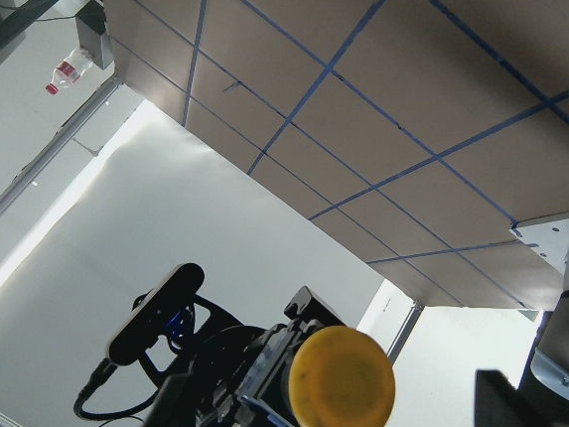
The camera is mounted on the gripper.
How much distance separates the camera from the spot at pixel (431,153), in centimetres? 79.3cm, roughly.
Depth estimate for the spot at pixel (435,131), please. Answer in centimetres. It's 73.7cm away.
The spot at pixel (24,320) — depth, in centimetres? The spot at pixel (24,320) sits about 221.8cm away.
